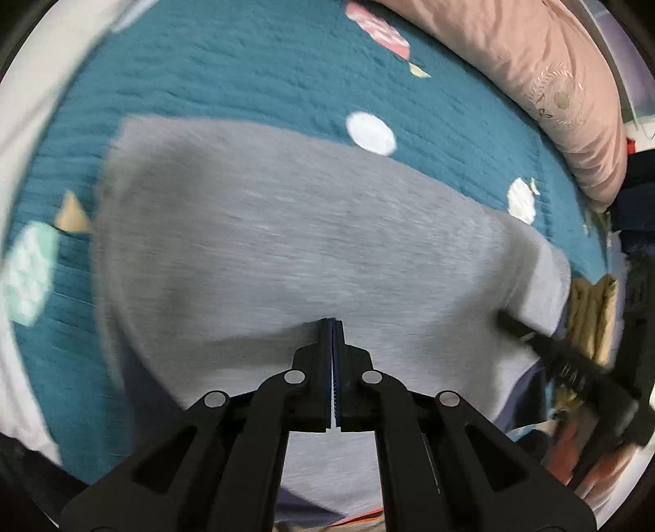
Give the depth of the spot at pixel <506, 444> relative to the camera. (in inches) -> 1.7 in.
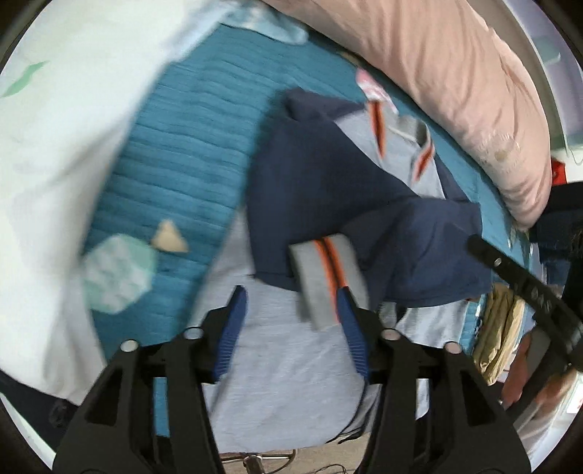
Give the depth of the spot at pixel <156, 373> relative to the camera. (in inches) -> 2.5 in.
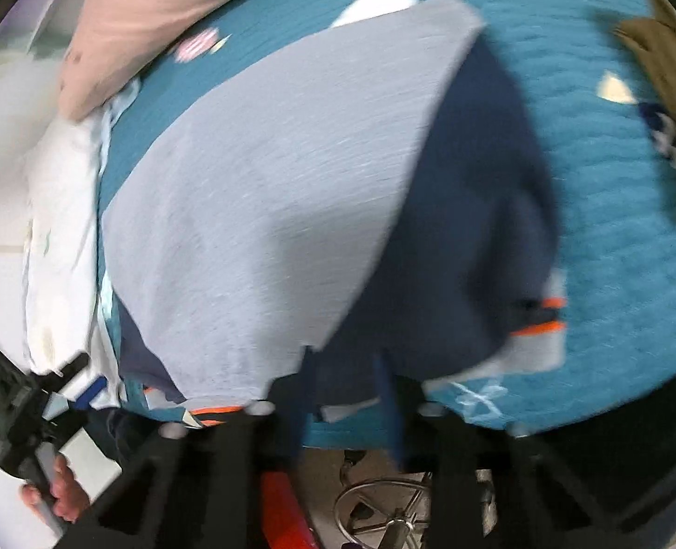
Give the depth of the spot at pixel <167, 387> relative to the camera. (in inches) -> 9.8 in.
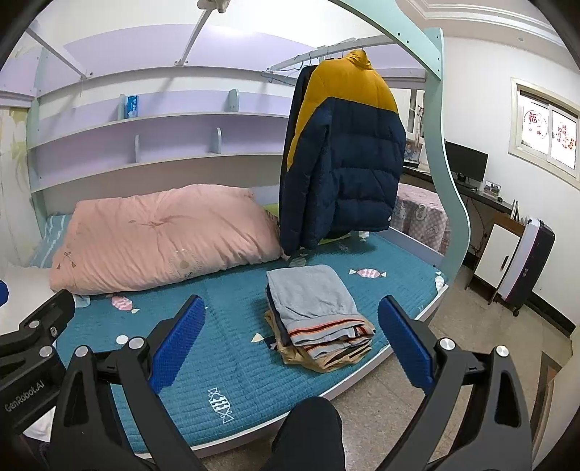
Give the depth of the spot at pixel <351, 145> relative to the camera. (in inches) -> 29.2 in.
